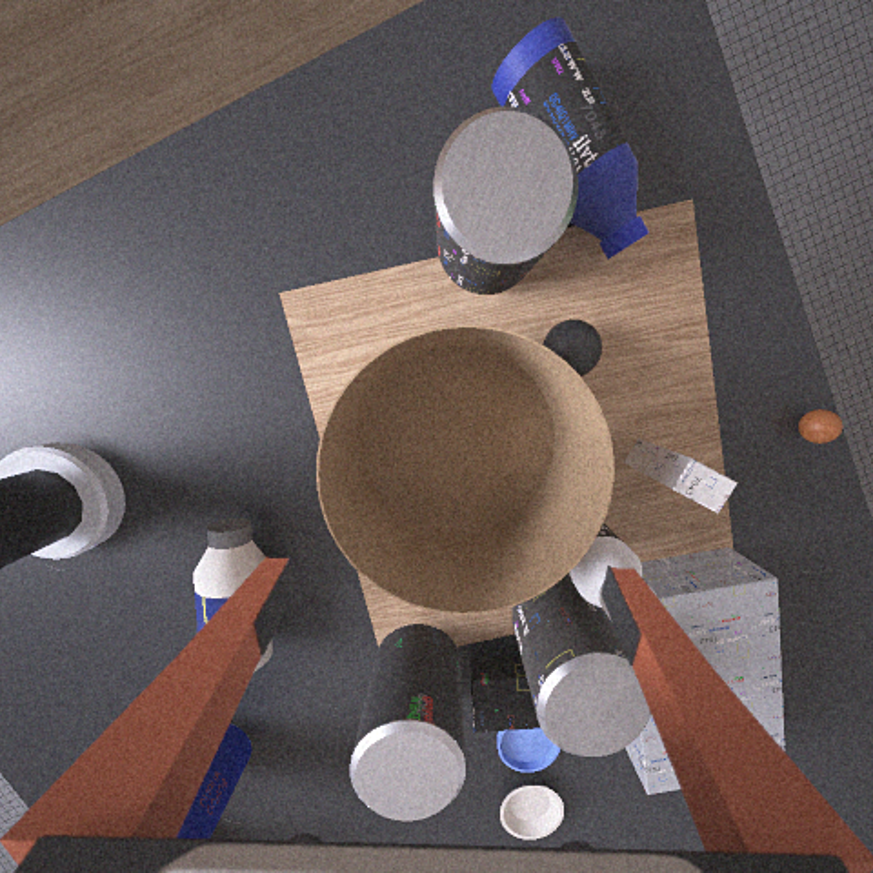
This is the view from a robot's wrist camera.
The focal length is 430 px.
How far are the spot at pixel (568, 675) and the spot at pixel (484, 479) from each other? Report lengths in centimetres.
14.9
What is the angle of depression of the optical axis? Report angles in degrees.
80
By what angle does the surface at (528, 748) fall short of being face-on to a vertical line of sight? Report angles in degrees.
0
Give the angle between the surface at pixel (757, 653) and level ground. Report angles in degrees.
0
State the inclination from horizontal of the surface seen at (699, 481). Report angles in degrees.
0
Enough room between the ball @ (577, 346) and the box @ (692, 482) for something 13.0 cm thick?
no
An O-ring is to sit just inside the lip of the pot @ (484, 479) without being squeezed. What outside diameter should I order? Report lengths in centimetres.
16.3
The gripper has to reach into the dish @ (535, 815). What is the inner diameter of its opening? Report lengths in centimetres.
5.3
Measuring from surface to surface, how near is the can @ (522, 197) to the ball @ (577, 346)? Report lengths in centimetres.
4.1
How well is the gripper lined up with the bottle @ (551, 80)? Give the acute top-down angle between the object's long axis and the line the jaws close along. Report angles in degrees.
55
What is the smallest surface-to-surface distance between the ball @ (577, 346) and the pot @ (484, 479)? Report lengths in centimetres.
0.9
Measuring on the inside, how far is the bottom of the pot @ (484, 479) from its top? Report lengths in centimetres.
10.8
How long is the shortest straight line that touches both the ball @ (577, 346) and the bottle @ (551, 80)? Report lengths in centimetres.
4.5
